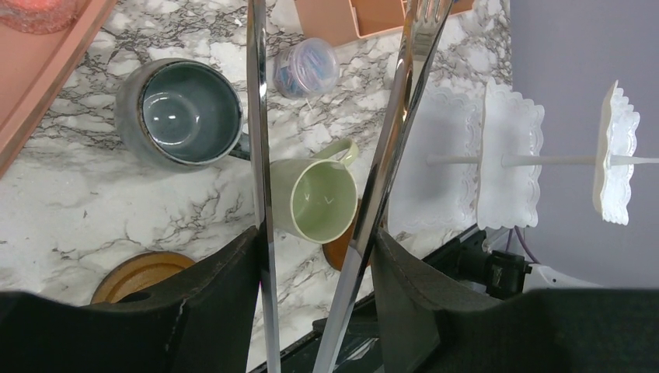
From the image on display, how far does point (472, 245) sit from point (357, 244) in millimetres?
630

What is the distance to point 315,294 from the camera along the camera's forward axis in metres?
0.464

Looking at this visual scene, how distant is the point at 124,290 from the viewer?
1.015 ft

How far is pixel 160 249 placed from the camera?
0.333m

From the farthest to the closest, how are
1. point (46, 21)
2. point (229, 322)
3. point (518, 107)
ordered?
point (518, 107) > point (46, 21) > point (229, 322)

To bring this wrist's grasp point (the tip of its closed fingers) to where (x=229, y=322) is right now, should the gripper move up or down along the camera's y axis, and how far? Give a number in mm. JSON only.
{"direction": "down", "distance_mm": 19}

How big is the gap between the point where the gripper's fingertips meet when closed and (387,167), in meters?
0.043

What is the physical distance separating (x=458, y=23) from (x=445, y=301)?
66.6cm

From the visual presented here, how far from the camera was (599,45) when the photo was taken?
65.1 cm

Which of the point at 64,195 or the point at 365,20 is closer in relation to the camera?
the point at 64,195

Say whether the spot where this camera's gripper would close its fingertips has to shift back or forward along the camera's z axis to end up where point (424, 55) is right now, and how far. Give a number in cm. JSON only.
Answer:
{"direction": "back", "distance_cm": 3.4}

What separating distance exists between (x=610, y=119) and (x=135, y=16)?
47.2cm

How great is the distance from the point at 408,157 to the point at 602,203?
0.266 meters

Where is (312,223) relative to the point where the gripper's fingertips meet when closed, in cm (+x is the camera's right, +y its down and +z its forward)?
(-1.6, 1.9, 24.3)

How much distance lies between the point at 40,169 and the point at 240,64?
206mm

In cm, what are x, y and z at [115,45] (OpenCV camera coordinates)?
(-19.2, -12.8, 29.4)

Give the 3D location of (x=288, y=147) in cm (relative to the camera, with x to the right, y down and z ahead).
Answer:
(-5.4, -5.3, 41.4)

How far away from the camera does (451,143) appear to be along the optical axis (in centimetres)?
61.3

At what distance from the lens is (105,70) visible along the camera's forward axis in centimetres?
29.1

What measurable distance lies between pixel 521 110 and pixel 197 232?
481mm

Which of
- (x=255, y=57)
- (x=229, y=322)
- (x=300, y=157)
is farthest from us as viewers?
(x=300, y=157)

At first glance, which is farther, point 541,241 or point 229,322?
point 541,241

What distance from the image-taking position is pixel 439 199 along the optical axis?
609mm

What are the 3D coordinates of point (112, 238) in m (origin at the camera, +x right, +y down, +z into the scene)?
(-0.203, 0.045, 0.307)

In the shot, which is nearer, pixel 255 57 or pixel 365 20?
pixel 255 57

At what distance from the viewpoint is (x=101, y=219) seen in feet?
0.985

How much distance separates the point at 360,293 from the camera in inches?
20.56
